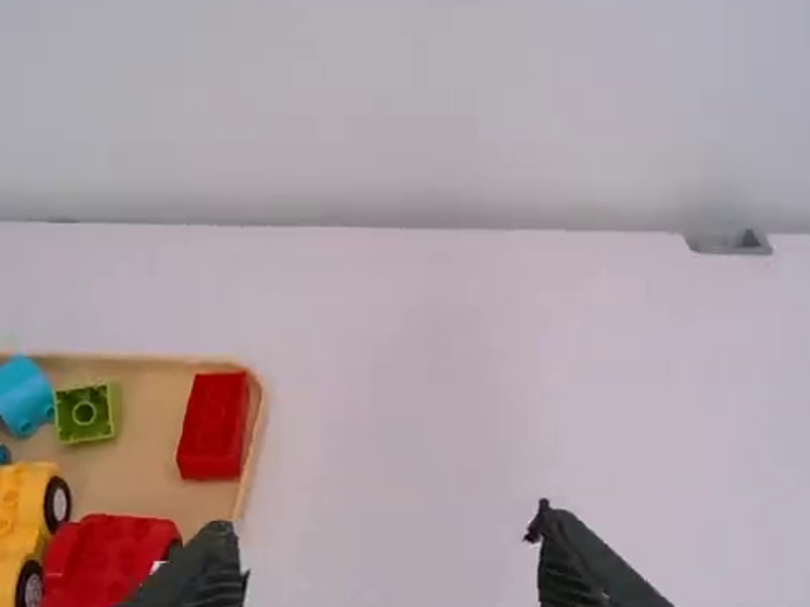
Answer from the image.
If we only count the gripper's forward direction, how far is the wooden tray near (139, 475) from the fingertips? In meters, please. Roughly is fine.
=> 0.23 meters
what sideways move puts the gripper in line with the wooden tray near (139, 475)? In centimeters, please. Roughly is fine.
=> Left by 14 centimeters
